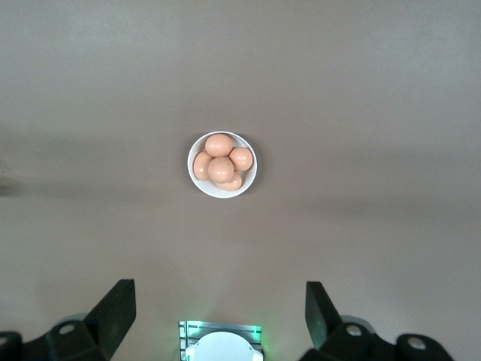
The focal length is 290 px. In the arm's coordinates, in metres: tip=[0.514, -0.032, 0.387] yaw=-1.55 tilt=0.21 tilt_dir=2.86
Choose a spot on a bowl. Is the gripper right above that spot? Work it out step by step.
Bowl: at (217, 192)
Going straight down, the gripper lands at: (247, 151)
Error right in the picture ≈ -0.055 m
Error up in the picture ≈ -0.076 m
Picture right, in the arm's axes = (cos(yaw), sin(yaw)) = (cos(-1.55), sin(-1.55)) = (0.021, -1.000)
Picture up, in the arm's axes = (-sin(yaw), cos(yaw)) = (1.000, 0.021)
Move = error right * picture right + error up * picture up = -0.055 * (0.021, -1.000) + (-0.076) * (1.000, 0.021) = (-0.077, 0.053) m
New position = tip + move = (0.514, -0.032) + (-0.077, 0.053) = (0.437, 0.021) m
Distance to move = sqrt((-0.077)^2 + 0.053^2) = 0.093 m
Lined up (within 0.02 m)? 0.093 >= 0.02, so no
